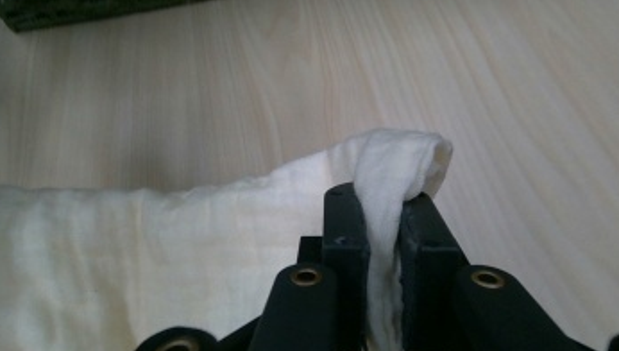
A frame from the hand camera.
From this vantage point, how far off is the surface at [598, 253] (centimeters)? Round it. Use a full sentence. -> From the viewpoint of this photo, the surface at [598, 253] is 18 centimeters away.
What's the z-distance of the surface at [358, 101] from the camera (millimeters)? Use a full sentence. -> Along the camera's viewing axis, the surface at [358, 101] is 230 millimeters out.
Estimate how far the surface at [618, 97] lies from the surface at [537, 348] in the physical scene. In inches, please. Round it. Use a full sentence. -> The direct distance between the surface at [537, 348] and the surface at [618, 97] works out to 9 inches.
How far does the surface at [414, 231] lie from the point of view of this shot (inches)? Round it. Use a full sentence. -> The distance from the camera to the surface at [414, 231] is 3 inches.
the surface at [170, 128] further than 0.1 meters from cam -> Yes.
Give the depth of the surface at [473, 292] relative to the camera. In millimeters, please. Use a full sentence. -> Seen from the camera, the surface at [473, 292] lies at a depth of 62 millimeters.
